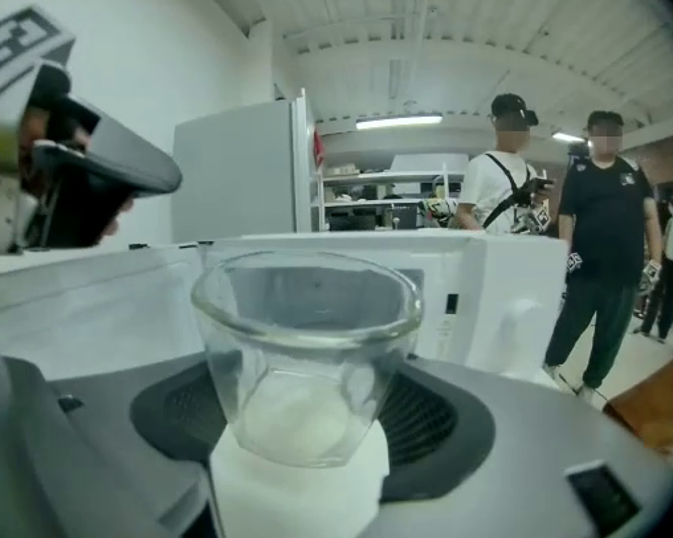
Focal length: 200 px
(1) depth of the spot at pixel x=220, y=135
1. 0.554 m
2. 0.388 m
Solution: 1
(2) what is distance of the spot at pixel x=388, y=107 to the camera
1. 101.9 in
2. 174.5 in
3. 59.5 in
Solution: 1
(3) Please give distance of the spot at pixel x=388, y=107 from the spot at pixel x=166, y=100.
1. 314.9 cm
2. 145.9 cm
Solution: 1
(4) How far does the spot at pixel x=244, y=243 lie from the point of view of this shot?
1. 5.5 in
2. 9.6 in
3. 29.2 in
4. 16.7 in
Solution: 2
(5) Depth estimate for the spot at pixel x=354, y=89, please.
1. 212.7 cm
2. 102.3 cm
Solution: 1
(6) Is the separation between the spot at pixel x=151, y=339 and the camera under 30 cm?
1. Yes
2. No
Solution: 1
